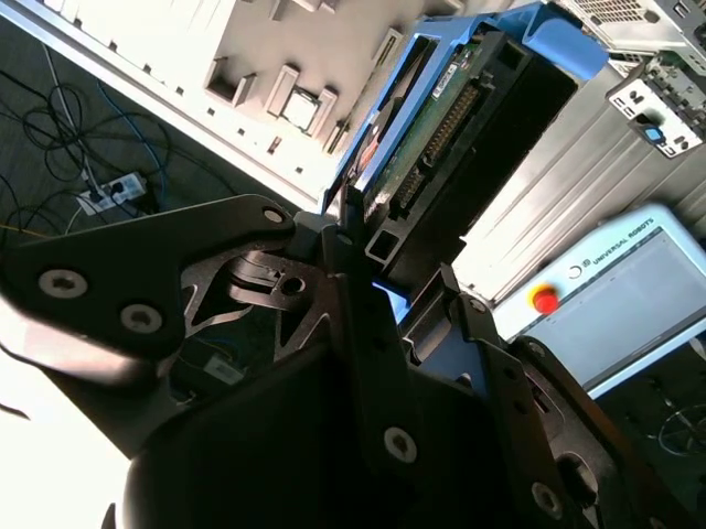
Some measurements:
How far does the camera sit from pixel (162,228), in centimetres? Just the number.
9
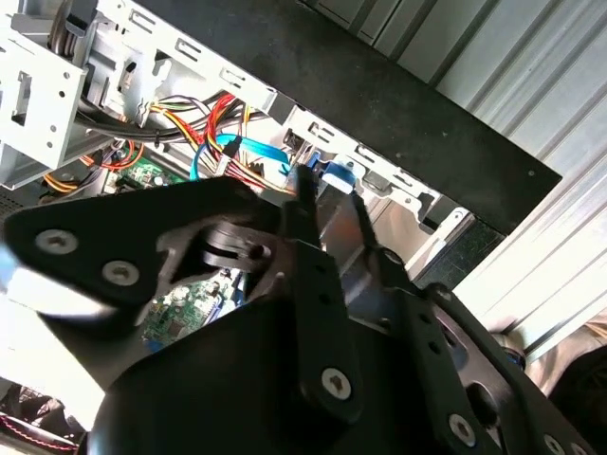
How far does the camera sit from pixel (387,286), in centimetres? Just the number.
11
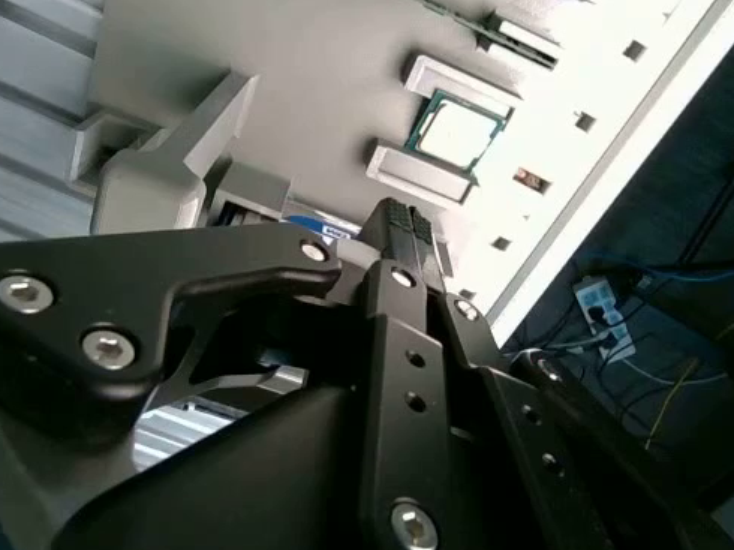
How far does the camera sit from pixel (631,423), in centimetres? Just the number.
147
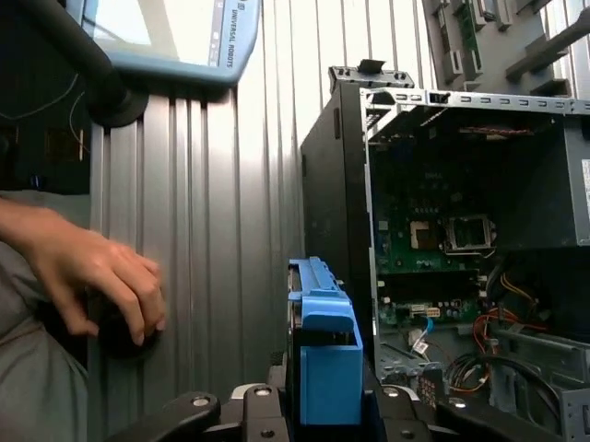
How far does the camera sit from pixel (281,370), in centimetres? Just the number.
14
